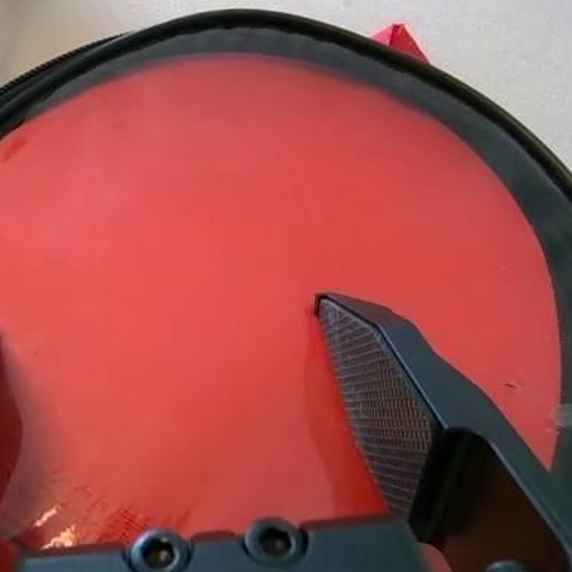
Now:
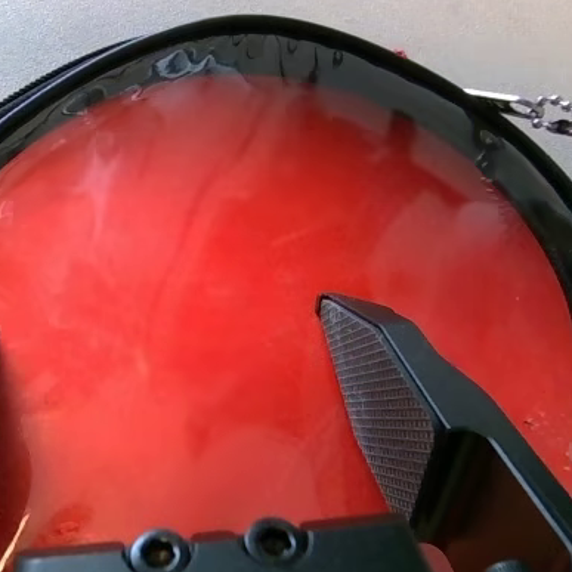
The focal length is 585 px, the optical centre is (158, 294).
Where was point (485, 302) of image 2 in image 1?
[479, 261]
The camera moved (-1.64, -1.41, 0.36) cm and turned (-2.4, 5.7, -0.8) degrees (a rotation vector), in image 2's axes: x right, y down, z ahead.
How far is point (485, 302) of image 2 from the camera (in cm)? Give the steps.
In image 1: (479, 261)
Lens distortion: small
With the camera's turn undone = (479, 261) rotated by (2.4, -5.7, 0.8) degrees = (408, 242)
Disparity in x = 408 − 485 = -77 px
Pixels from centre = 408 − 158 = 250 px
Depth = (focal length × move right − pixels from centre × move ahead) / disparity = (585 × (-1.64) − 250 × 0.36) / (-77) = (-959.4 − 90) / (-77) = -1049.4 / (-77) = 13.6 cm
